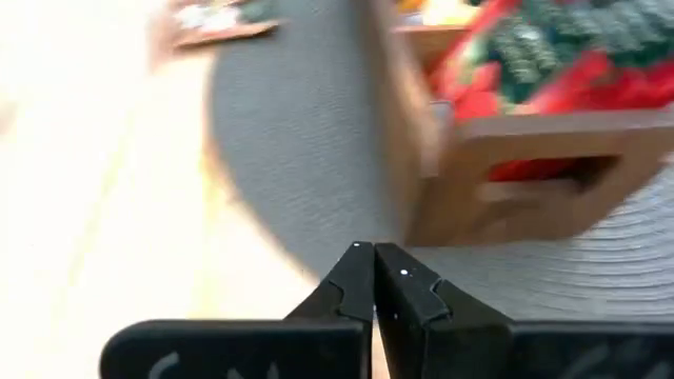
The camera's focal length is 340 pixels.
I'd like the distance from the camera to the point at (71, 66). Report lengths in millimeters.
About 224 mm
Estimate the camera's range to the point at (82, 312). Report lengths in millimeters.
About 130 mm
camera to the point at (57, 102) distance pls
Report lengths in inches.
About 8.0 in
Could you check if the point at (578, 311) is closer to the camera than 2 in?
No
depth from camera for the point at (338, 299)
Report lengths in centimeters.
About 6.7 cm
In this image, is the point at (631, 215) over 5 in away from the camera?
Yes
